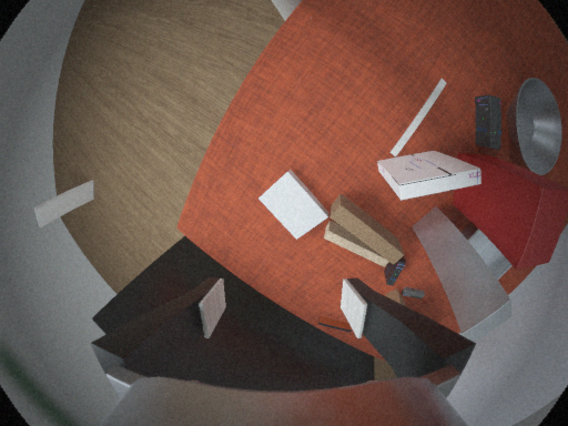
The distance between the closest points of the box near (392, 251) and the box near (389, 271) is 13 mm.
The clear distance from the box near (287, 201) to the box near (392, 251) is 14 mm.
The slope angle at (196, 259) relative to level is 90°.
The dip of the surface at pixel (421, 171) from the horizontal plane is 90°.
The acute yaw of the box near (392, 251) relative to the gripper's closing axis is 32°.
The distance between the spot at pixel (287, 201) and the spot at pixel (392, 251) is 197 mm.
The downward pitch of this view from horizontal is 62°.
